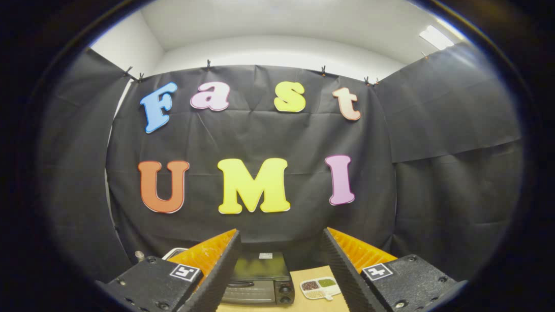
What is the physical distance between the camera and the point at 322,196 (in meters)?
0.80

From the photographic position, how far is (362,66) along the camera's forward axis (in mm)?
1208

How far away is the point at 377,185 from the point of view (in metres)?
0.85

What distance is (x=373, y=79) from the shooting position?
3.965 ft

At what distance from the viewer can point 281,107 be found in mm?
931

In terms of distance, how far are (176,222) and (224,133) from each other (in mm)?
601

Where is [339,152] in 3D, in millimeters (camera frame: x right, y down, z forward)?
(357, -29, 897)

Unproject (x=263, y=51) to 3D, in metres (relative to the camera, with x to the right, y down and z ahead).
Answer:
(-0.127, -0.993, 1.066)

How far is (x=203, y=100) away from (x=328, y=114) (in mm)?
773

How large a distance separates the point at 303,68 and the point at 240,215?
1208mm

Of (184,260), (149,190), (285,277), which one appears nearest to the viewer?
(184,260)

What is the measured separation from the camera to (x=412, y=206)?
2.206ft

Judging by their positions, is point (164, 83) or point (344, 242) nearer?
point (344, 242)

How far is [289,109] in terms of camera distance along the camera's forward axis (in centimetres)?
93.8

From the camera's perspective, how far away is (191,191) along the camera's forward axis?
0.72 meters

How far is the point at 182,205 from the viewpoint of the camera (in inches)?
27.03

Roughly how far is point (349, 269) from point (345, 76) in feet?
4.76

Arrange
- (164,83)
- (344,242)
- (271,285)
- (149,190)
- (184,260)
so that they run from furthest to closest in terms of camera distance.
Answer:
(164,83) > (149,190) > (271,285) > (344,242) > (184,260)

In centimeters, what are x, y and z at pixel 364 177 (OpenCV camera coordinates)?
(51.8, 13.7, 87.0)

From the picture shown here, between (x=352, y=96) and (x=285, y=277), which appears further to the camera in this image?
(x=352, y=96)

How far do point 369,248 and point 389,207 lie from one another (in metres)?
1.01

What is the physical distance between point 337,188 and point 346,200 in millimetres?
100
